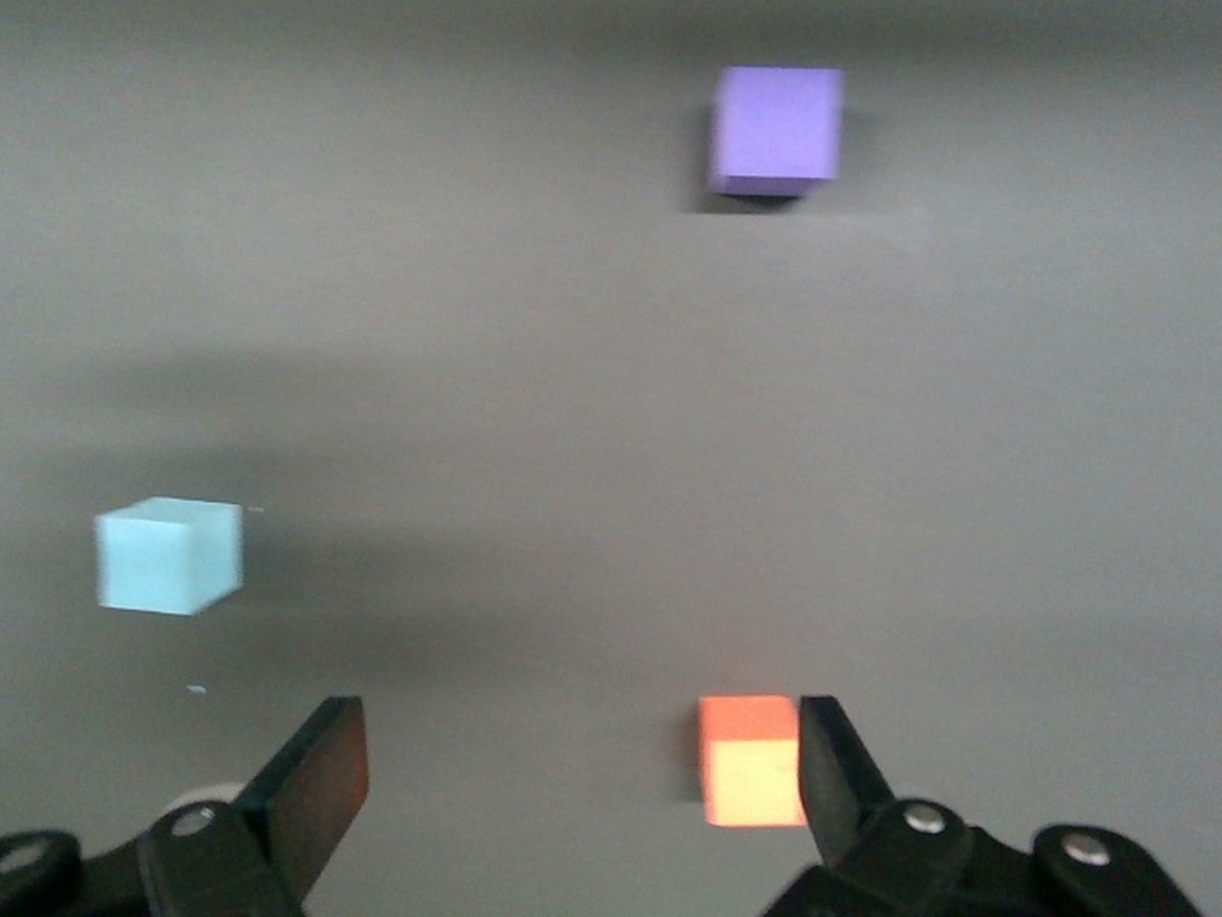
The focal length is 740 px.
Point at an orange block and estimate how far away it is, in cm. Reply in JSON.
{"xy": [749, 734], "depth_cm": 49.8}
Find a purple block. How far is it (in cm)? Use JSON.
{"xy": [778, 113], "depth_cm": 42.4}
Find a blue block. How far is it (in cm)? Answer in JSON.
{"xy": [167, 553], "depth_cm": 47.5}
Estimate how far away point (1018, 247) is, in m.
0.48
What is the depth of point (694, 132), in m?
0.48
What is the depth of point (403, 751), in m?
0.56
